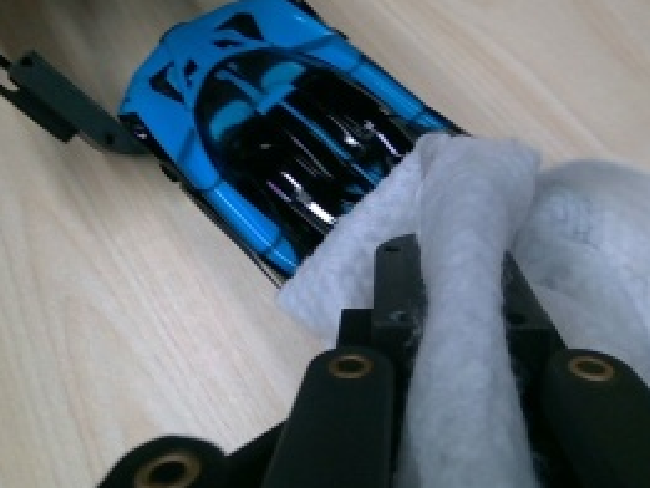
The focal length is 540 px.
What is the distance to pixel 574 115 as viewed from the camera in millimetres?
165

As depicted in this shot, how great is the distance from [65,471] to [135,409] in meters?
0.02

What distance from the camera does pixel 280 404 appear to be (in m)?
0.15

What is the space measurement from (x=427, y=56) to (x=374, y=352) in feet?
0.46

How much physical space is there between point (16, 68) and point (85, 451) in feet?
0.35

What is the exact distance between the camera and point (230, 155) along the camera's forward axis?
0.495 ft

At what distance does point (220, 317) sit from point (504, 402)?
0.11 m

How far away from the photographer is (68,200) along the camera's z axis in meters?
0.18

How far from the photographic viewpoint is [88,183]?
0.18 m

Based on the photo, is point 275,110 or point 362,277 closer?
point 362,277

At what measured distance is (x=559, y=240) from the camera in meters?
0.11

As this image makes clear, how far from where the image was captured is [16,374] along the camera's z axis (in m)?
0.17

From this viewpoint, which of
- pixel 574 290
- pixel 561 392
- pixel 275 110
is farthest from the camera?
pixel 275 110

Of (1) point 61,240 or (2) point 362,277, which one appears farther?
(1) point 61,240

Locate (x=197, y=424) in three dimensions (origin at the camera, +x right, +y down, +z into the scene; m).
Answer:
(-0.034, 0.049, 0.150)

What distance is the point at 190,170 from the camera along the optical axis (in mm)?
152

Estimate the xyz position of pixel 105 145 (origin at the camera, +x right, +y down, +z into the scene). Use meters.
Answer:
(-0.064, -0.029, 0.166)
